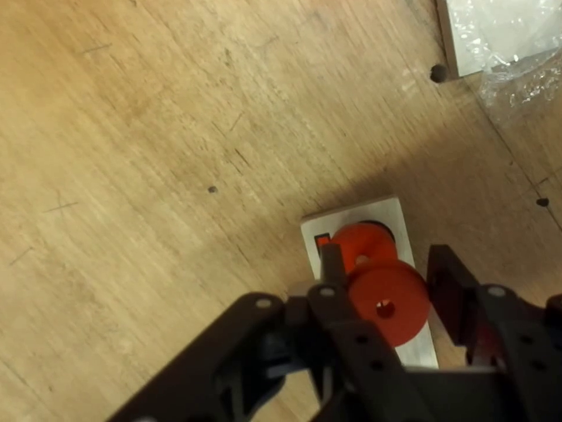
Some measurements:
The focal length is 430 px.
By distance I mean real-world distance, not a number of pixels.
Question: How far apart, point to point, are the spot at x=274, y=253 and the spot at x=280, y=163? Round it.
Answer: 5cm.

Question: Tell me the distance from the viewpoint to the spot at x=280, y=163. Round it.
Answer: 23cm.

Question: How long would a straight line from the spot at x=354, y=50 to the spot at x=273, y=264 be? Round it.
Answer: 12cm.

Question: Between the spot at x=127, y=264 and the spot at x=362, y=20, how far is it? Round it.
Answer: 18cm.

